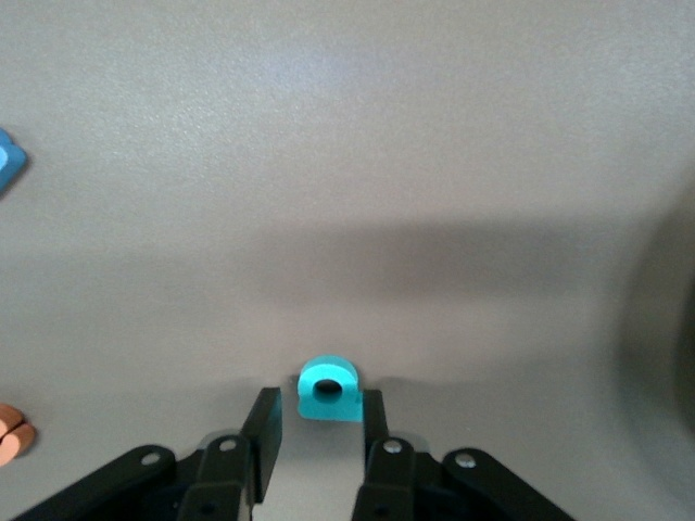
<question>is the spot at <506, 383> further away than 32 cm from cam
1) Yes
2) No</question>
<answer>2</answer>
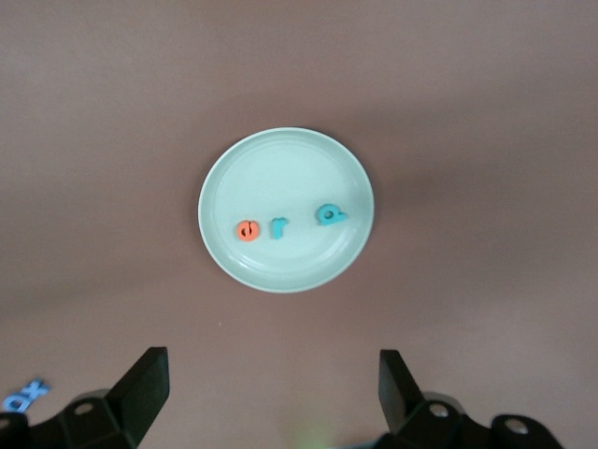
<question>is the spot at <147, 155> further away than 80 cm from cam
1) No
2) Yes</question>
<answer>1</answer>
